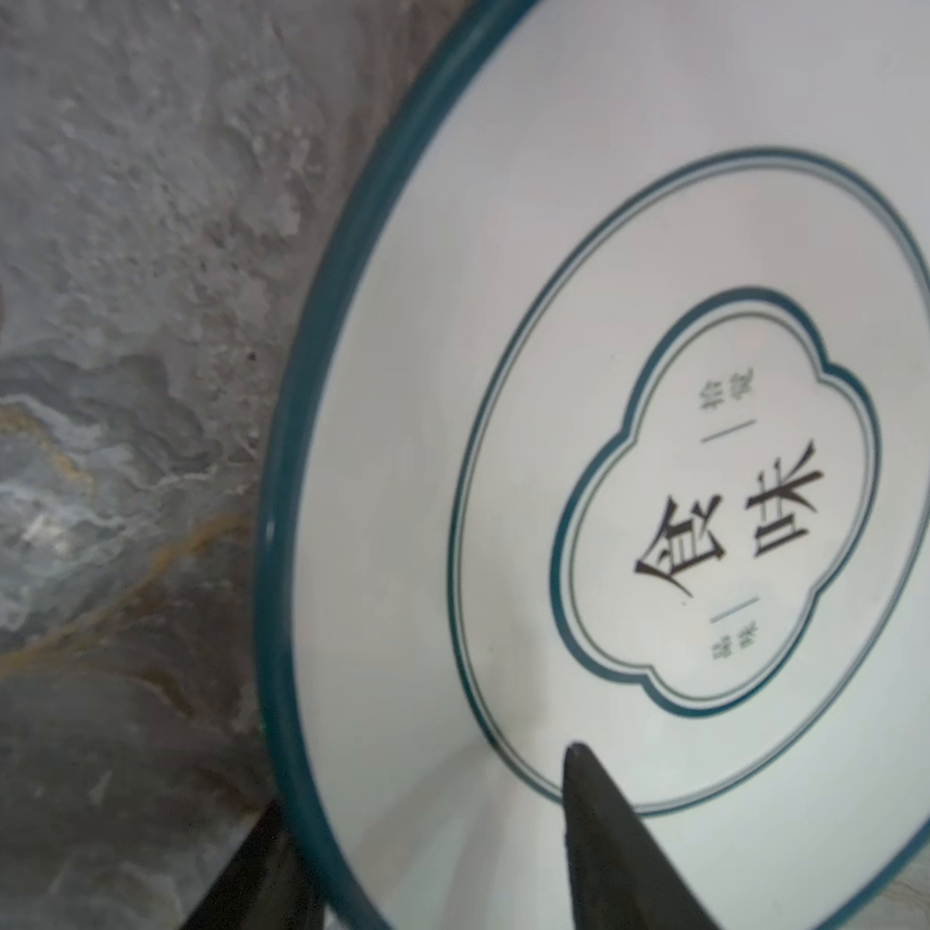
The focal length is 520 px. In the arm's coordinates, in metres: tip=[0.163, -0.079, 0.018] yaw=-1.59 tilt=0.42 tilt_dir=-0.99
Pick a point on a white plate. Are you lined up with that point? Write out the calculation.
White plate: pixel (711, 389)
Spot straight below the gripper: (442, 781)
Offset right in the image ≈ 0.057 m
Offset up in the image ≈ 0.064 m
Image right, in the arm's axes = (cos(yaw), sin(yaw)) = (cos(-1.59), sin(-1.59)) = (-0.019, -1.000)
Image up, in the arm's axes = (-sin(yaw), cos(yaw)) = (1.000, -0.019)
Move = offset right × image right + offset up × image up = 0.057 × (-0.019, -1.000) + 0.064 × (1.000, -0.019) = (0.063, -0.058) m
Goal = tip + move = (0.163, -0.079) + (0.063, -0.058) = (0.226, -0.137) m
Length of the move = √(0.063² + (-0.058)²) = 0.086 m
Lined up (within 0.02 m)? 0.086 ≥ 0.02, so no
